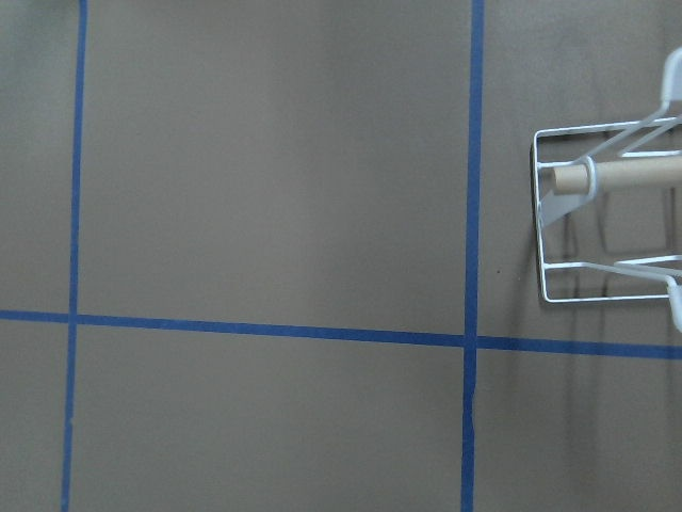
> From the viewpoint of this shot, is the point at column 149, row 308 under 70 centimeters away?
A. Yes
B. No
A
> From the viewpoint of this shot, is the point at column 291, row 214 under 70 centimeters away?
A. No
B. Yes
B
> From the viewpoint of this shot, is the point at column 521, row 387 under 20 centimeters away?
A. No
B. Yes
A
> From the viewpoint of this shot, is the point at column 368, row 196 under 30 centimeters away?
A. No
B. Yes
A
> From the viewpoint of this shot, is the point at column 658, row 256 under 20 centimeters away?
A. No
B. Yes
A
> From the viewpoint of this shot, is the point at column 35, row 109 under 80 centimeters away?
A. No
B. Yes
B
